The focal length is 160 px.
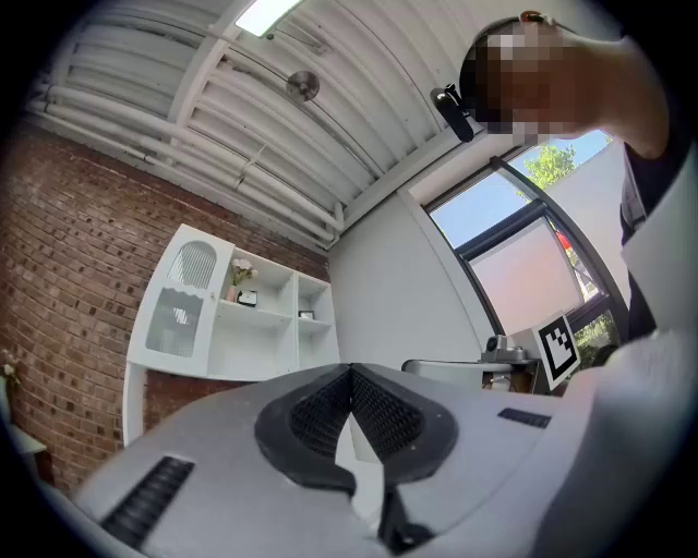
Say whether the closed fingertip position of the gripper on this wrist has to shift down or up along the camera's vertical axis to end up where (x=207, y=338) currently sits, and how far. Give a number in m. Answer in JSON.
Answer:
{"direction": "down", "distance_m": 0.189}

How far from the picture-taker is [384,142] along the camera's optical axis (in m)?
1.30

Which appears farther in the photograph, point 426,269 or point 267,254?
point 267,254

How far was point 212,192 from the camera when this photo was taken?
1.07 m

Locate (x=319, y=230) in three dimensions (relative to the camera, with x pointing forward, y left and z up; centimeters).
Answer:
(157.1, 30.4, 47.2)

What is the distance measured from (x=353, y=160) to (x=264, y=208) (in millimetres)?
994

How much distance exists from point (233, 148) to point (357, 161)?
3.866ft

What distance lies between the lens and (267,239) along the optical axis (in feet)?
4.74

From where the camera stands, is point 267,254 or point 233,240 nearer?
point 233,240

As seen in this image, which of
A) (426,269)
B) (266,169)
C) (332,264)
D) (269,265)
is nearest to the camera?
(269,265)

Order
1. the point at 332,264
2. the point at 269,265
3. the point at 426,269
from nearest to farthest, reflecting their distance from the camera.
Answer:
1. the point at 269,265
2. the point at 426,269
3. the point at 332,264

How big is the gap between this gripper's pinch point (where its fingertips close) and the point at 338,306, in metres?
1.52

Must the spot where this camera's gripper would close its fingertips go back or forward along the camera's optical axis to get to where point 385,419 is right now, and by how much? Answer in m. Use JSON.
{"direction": "back", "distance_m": 0.037}

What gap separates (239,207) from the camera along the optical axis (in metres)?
1.26

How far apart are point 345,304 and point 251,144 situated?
1748mm

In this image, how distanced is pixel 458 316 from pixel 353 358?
856 millimetres

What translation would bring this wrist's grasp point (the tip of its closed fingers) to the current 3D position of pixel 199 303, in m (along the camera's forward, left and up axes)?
(0.440, 0.647, -0.054)

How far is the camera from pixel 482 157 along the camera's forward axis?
1186 millimetres

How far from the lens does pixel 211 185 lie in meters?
1.00

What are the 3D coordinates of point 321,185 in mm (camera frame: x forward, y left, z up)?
(1620, 308, 996)

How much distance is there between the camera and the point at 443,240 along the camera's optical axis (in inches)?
42.74

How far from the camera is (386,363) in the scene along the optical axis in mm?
1085

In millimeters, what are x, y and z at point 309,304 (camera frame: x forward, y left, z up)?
(1319, 334, -218)

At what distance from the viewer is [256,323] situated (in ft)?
2.89

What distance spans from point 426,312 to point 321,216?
1.18m

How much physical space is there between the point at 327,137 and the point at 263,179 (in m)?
0.72

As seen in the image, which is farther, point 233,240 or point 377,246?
point 377,246
